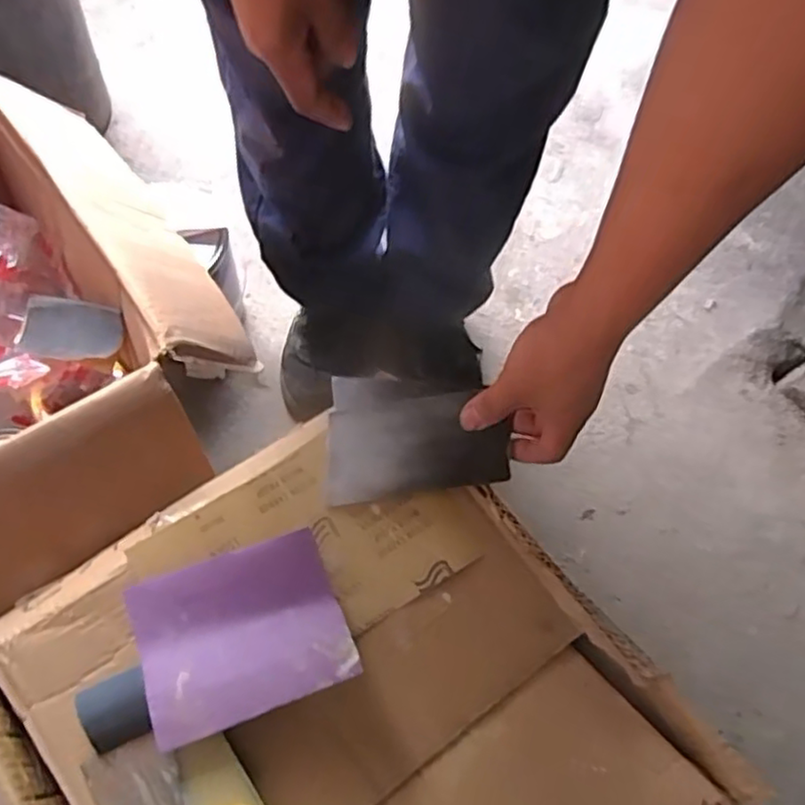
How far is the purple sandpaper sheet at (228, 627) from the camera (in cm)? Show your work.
Opposite edges: (145, 695), (345, 616)
Real size: about 14.6 cm
Size in pixels = sqrt((345 - 145)^2 + (695 - 616)^2) = 215 px
Focal length: about 670 px
Depth = focal length * real size / size in pixels = 670 * 14.6 / 215 = 45.5 cm
